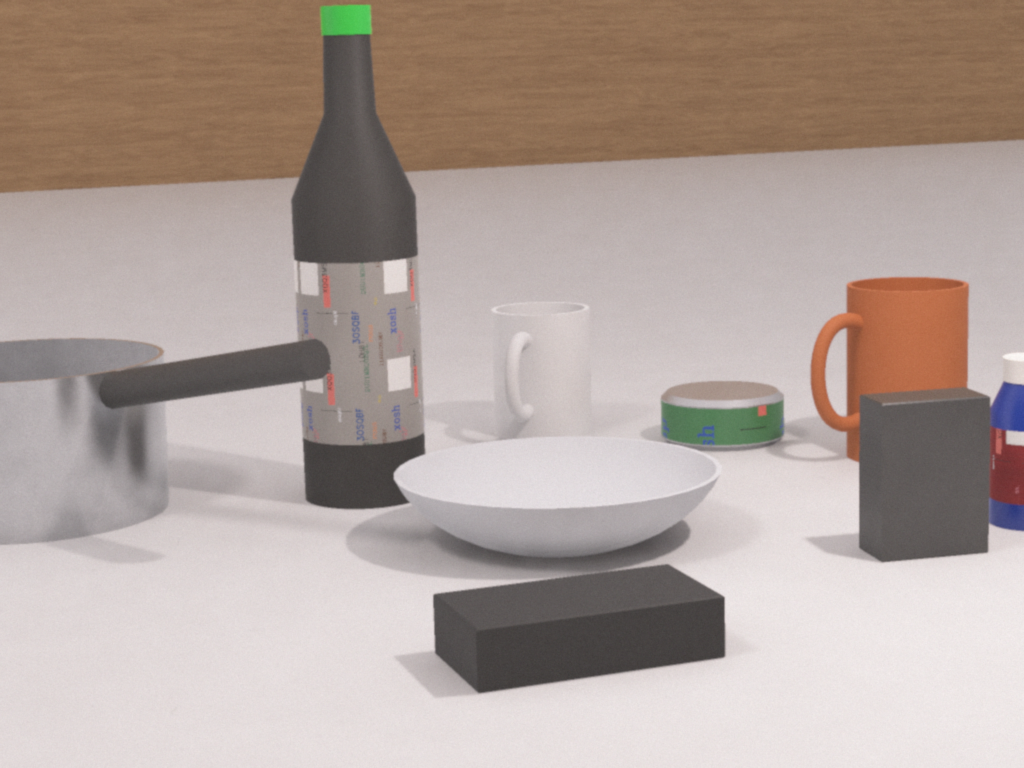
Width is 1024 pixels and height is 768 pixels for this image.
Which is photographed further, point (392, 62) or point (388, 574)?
point (392, 62)

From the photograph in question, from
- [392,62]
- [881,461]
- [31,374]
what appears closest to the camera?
[881,461]

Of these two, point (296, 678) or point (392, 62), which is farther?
point (392, 62)

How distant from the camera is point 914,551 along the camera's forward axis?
1.035 m

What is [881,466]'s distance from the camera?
1.023m

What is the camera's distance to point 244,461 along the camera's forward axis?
1.332 m

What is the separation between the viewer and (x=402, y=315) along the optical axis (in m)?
1.177

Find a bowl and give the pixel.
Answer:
(558, 485)

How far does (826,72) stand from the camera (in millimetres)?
4624

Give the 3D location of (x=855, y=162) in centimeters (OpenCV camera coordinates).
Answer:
(73.7, -47.5, 418.6)

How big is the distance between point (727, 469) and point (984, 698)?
456mm

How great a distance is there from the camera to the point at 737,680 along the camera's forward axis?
0.851m

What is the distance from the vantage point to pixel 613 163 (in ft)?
14.400

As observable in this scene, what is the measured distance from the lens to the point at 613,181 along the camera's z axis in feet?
12.589

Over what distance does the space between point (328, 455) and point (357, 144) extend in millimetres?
188

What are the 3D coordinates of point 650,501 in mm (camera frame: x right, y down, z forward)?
(72, 61, 1018)

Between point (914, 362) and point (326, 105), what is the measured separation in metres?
0.404

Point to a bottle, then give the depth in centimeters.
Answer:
(357,286), 116.1 centimeters

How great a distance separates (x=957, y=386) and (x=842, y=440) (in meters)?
0.113
